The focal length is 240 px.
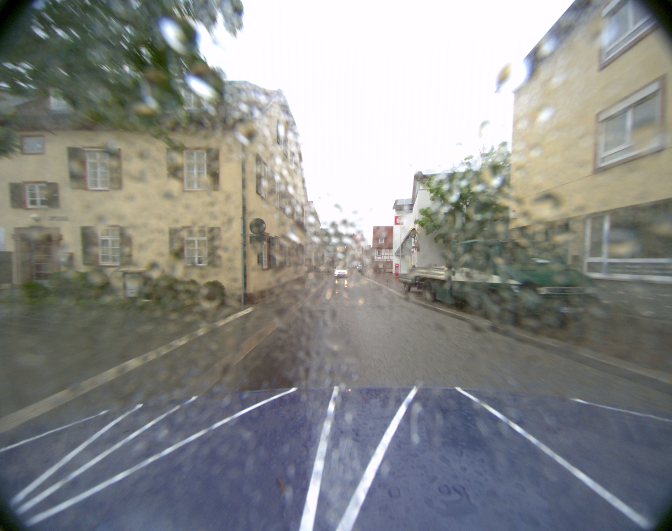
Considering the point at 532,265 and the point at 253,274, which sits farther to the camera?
the point at 253,274

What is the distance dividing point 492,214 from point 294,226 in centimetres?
1453

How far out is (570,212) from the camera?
8.54 metres

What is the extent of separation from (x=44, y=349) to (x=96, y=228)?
675cm

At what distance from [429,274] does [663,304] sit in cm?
581

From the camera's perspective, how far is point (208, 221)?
29.1ft

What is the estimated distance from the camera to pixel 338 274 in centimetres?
3017

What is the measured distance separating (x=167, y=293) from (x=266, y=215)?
4.91 meters

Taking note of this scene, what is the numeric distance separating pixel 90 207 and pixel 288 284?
29.3ft

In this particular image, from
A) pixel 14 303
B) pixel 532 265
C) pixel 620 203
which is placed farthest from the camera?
pixel 14 303

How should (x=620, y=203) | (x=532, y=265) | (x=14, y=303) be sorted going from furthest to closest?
1. (x=14, y=303)
2. (x=620, y=203)
3. (x=532, y=265)

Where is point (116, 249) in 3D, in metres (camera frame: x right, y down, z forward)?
(-8.66, -0.75, 9.26)

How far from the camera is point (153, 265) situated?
9.06 meters

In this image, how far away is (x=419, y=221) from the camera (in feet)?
66.3

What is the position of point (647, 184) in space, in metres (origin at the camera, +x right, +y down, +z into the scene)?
(8.33, -2.23, 6.34)

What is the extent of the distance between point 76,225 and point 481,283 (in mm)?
14370

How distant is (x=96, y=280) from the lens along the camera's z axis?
836 centimetres

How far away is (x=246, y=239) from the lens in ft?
27.4

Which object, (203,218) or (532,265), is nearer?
(532,265)

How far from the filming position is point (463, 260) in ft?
24.1

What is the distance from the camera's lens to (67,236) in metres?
9.13

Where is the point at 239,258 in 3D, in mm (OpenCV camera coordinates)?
(-3683, -345, 8902)
